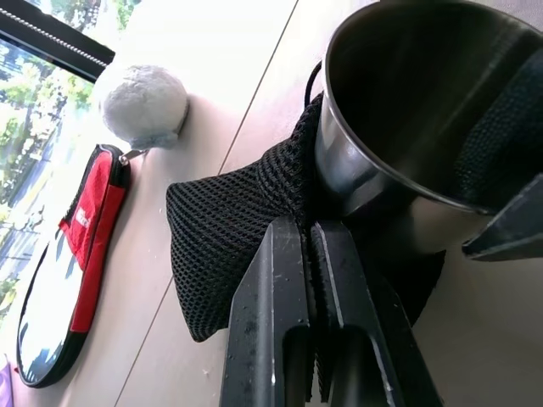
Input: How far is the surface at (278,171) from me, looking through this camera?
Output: 0.107 m
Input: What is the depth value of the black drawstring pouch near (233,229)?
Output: 0.118 m
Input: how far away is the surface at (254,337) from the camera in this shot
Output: 0.057 m
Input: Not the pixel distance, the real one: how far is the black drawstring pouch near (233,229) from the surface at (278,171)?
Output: 0.027 m
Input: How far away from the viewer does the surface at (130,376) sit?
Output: 0.244 m
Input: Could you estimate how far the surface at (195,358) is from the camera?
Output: 0.194 m
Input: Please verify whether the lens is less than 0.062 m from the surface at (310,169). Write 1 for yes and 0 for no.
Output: 0
